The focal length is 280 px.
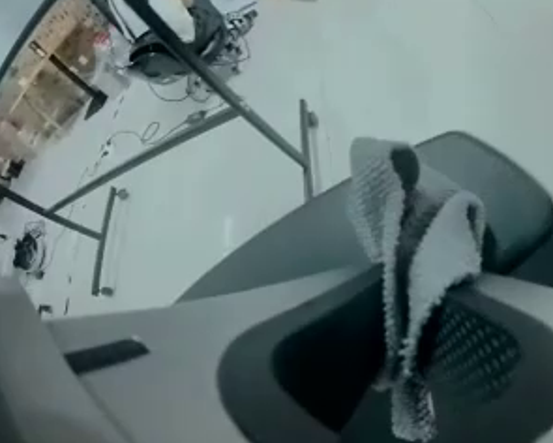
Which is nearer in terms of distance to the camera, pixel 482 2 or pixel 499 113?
pixel 499 113

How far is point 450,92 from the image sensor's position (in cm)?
74.9

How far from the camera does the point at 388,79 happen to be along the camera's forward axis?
91.5cm

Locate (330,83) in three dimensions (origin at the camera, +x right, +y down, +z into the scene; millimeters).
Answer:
(195, -561, 1081)

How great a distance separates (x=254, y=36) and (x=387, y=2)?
2.847 feet

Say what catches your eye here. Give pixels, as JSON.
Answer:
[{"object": "grey knitted cloth", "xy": [415, 235]}]

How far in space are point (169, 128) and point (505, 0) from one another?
6.296 feet

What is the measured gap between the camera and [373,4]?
1088 millimetres

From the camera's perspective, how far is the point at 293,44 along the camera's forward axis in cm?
132.6

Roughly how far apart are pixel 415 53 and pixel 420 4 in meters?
0.352

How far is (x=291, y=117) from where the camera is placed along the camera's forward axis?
45.18 inches

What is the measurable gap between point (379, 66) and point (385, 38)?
0.177m

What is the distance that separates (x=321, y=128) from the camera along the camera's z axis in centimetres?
103.4

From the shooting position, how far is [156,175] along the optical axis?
5.291ft

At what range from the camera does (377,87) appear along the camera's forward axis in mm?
935

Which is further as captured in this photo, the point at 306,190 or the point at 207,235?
the point at 207,235

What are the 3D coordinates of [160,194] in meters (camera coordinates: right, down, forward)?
(-0.584, -0.112, 1.532)
